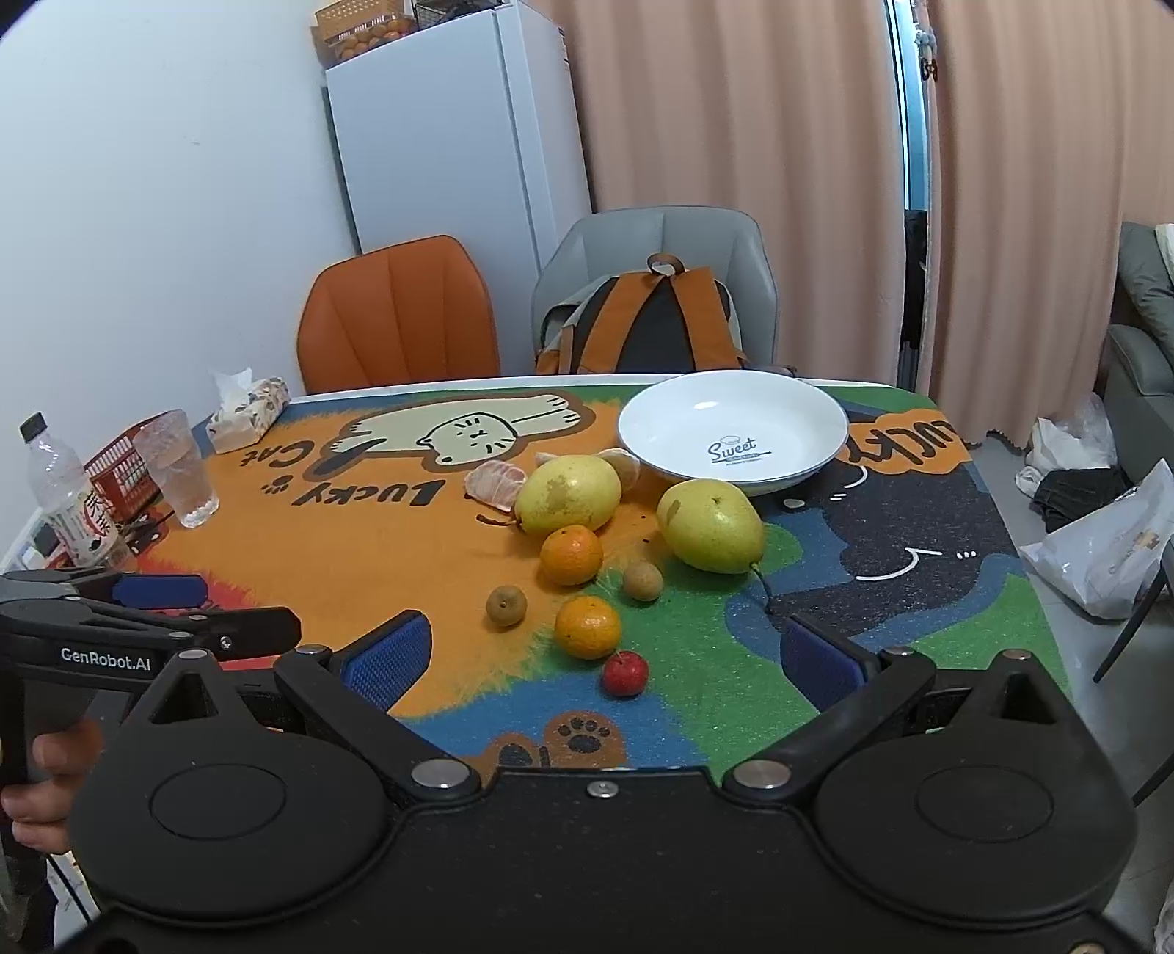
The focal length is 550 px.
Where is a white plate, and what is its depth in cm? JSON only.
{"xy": [734, 419], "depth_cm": 53.0}
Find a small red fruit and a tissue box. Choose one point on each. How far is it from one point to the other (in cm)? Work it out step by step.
Small red fruit: pixel (626, 674), depth ≈ 29.5 cm
Tissue box: pixel (246, 404), depth ≈ 68.2 cm
Offset in the image plane ≈ 58.6 cm
Depth offset = 68.2 - 29.5 = 38.7 cm
Distance = √(offset in the image plane² + depth offset²) = √(58.6² + 38.7²) = 70.2 cm
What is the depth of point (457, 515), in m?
0.473
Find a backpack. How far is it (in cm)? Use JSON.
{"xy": [654, 323], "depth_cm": 87.8}
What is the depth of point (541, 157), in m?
1.062
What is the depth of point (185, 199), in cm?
72.5
